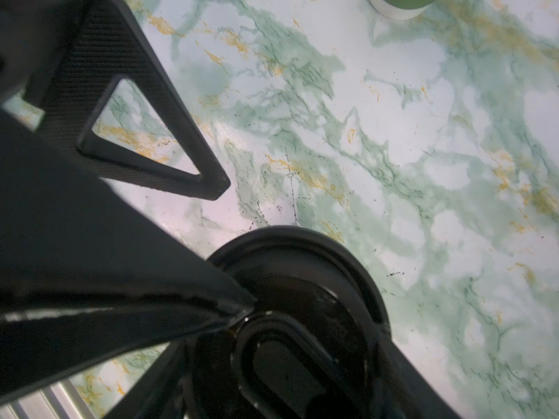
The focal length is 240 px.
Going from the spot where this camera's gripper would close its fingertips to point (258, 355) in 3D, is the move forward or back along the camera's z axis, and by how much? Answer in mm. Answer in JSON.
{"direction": "back", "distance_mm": 18}

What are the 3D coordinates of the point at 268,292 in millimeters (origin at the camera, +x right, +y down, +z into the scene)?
(-4, 27, 82)

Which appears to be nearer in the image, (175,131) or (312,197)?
(175,131)

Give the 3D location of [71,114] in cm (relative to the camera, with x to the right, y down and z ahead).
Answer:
(-7.6, -3.2, 8.1)

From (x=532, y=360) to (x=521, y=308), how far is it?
4.2cm

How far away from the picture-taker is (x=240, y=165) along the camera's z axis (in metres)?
0.201

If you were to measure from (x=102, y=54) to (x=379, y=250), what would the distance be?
0.210 metres

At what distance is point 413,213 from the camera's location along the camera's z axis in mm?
205

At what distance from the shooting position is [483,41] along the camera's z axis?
0.680 feet

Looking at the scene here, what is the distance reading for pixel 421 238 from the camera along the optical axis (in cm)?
20.5

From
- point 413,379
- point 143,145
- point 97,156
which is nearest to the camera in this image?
point 413,379

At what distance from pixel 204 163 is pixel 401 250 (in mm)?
177

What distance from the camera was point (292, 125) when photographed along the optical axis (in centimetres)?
20.3

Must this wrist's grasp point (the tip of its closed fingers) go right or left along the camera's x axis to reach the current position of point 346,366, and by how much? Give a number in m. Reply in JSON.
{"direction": "right", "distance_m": 0.026}

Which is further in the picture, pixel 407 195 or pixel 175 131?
pixel 407 195

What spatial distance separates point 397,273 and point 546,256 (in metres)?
0.127

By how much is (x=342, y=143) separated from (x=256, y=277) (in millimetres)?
156

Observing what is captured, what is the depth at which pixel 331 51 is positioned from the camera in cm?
20.4

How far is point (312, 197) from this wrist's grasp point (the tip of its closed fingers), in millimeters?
126

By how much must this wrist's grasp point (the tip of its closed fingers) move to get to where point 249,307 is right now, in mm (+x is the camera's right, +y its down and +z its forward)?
(-7, -19, -20)

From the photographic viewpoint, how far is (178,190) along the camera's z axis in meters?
0.113

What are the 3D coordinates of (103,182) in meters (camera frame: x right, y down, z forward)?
(-0.027, -0.004, 0.034)

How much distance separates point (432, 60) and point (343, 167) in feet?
0.380

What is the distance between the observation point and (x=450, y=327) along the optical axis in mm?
205

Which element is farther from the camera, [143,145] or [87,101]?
[143,145]

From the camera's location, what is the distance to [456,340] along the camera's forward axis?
205mm

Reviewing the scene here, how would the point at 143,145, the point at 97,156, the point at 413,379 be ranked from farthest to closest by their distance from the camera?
the point at 143,145
the point at 97,156
the point at 413,379
